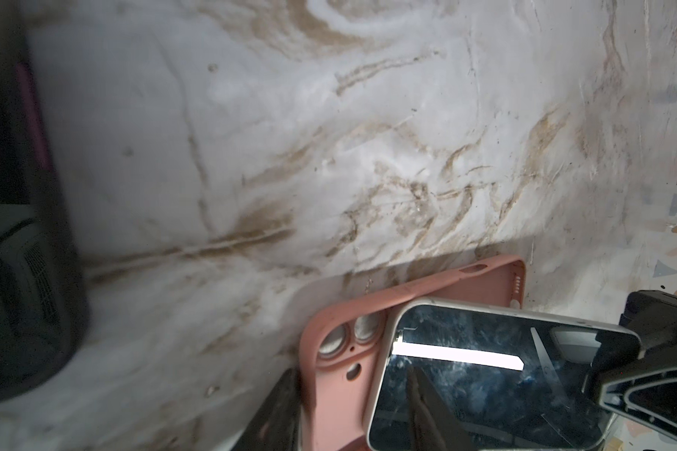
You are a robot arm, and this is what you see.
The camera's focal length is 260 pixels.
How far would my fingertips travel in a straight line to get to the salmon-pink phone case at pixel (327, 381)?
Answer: 11 mm
